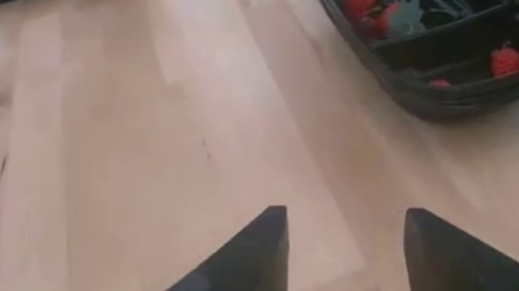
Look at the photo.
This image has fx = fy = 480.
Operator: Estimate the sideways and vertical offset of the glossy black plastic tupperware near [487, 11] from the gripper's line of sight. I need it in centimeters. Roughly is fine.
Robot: right by 14 cm; up by 4 cm
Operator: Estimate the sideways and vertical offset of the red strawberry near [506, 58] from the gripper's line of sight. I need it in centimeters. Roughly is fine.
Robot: right by 15 cm; up by 0 cm
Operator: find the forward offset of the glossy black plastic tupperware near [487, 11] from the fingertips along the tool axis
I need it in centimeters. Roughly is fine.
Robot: 32 cm
